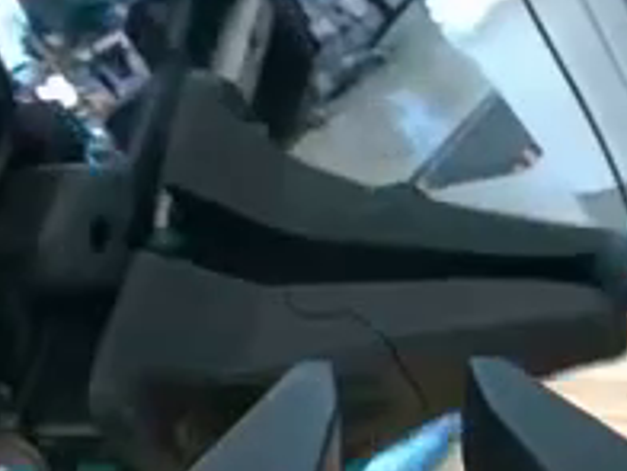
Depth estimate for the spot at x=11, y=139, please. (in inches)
about 7.4 in
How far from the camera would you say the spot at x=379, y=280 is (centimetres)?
about 17.5 cm
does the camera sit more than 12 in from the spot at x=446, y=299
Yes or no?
no
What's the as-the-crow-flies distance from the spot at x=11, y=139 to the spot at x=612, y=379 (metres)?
about 0.328 m
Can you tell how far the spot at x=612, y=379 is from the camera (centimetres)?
about 44.7 cm
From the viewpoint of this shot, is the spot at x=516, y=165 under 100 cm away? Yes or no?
no
